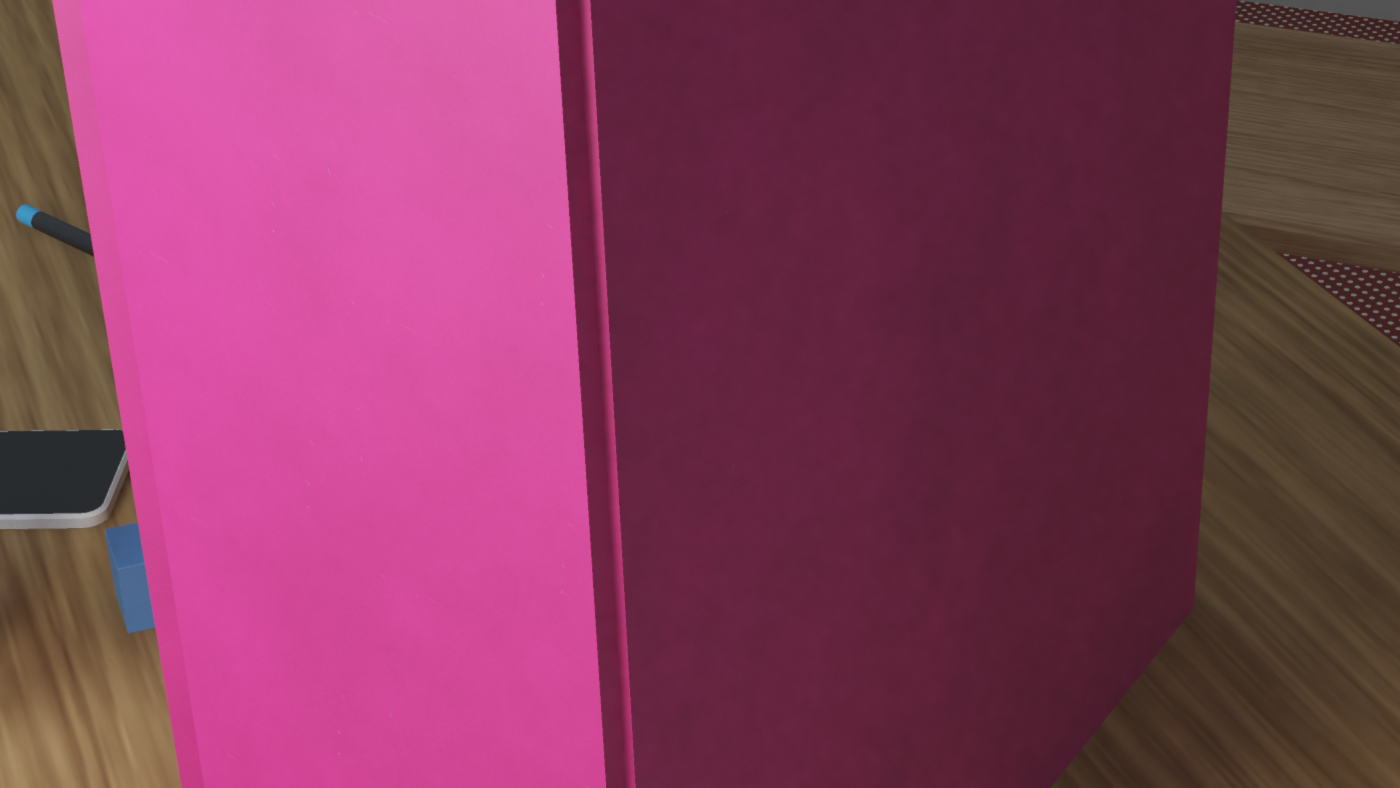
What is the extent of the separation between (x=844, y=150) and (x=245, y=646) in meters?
0.224

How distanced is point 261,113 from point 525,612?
146 millimetres

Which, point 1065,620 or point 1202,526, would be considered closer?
point 1065,620

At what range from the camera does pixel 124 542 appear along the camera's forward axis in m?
1.125

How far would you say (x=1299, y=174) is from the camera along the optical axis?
2.292 m

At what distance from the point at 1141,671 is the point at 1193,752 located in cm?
5.4

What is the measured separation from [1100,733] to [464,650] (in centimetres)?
39.4

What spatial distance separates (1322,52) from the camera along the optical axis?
252.0cm

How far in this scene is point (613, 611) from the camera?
27.38 inches

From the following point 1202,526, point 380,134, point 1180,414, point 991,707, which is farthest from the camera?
point 1202,526

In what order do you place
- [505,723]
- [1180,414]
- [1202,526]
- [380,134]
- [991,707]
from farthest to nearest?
1. [1202,526]
2. [1180,414]
3. [991,707]
4. [505,723]
5. [380,134]

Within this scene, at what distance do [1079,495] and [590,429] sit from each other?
1.129 feet

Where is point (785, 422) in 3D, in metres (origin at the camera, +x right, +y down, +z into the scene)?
(0.024, 0.008, 0.747)

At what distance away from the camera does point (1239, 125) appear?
238.4 centimetres

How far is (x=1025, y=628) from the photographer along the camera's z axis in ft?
3.116

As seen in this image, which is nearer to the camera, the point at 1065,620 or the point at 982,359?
the point at 982,359

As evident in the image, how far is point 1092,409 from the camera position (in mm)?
954

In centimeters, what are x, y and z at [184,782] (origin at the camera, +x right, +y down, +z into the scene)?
(-16.0, 12.0, 82.8)

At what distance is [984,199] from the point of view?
2.716 ft

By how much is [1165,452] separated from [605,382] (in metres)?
0.427

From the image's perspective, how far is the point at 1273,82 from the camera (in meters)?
2.463

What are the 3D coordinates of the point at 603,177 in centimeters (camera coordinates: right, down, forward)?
(-2.3, -5.1, 63.3)

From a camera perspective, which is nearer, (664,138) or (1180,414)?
(664,138)
